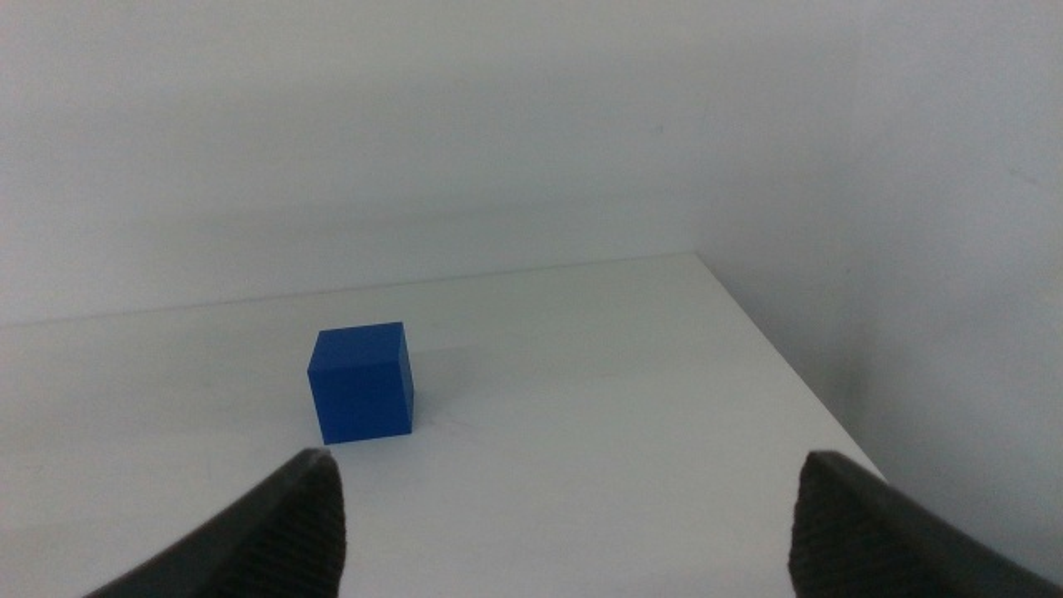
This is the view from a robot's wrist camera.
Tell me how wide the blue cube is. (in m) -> approx. 0.057 m
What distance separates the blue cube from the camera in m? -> approx. 0.433 m
